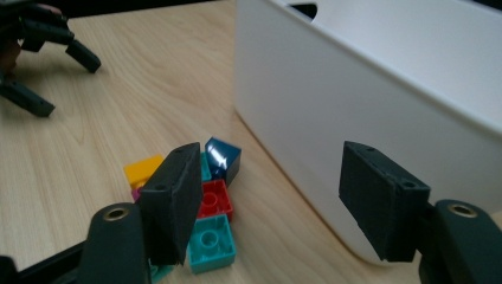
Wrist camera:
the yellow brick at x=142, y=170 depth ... 20.8 centimetres
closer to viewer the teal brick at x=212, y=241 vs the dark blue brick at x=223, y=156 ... the teal brick
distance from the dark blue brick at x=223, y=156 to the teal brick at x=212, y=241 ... 7.1 centimetres
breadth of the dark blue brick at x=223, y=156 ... 3.2 centimetres
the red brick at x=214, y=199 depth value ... 20.9 centimetres
